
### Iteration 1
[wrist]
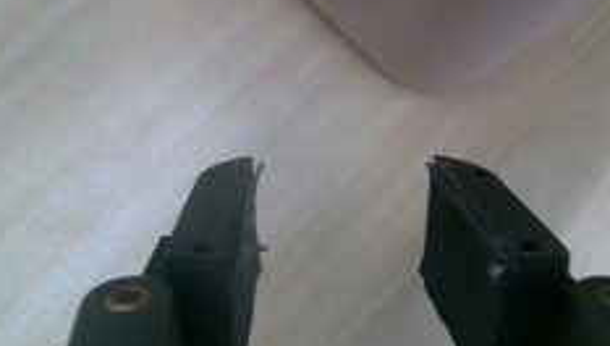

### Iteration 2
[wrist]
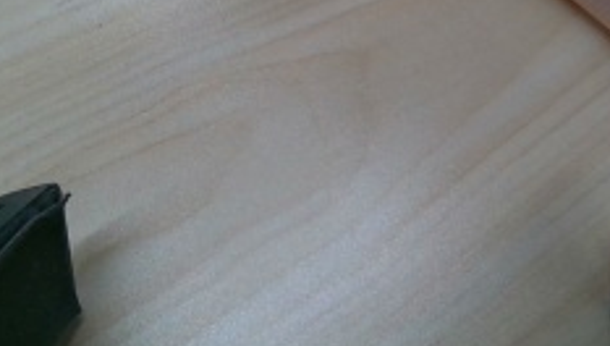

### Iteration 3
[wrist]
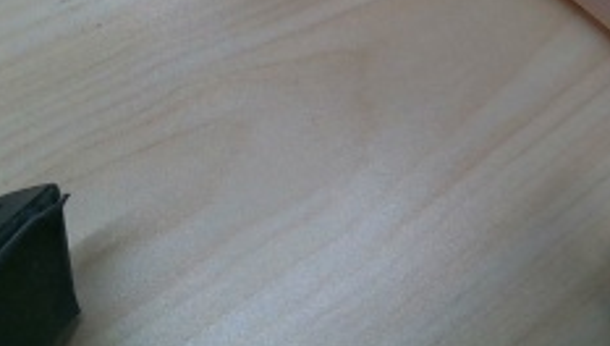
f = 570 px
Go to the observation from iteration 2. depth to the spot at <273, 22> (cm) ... 12.6
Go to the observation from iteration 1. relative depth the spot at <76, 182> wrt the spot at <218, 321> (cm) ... 7.7
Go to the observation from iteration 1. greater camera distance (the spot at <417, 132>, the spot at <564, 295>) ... spot at <417, 132>
